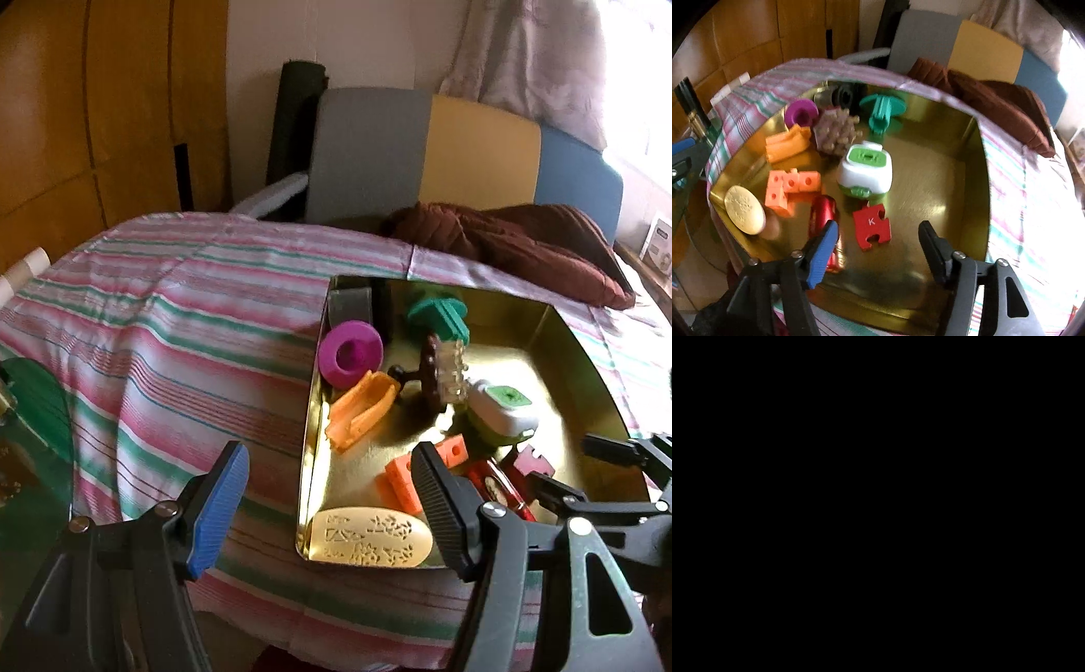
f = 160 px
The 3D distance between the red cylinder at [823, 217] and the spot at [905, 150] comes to 5.6 in.
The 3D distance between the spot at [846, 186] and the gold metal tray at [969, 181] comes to 6.0 in.
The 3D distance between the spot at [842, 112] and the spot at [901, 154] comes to 3.8 in.
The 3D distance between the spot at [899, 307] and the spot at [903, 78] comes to 19.4 in.
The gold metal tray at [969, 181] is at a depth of 7.1 in.
